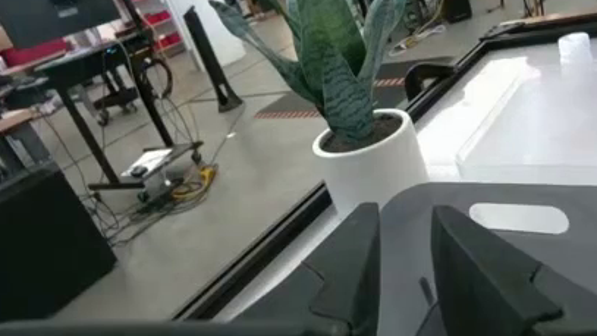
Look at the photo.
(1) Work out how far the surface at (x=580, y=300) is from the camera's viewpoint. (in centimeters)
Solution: 6.0
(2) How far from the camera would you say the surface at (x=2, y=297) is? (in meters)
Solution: 2.103
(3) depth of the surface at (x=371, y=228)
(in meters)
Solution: 0.090
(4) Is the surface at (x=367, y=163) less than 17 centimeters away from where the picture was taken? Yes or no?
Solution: No.
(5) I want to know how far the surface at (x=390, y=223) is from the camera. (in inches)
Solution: 10.3
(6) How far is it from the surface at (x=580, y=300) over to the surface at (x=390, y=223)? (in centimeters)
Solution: 20.2
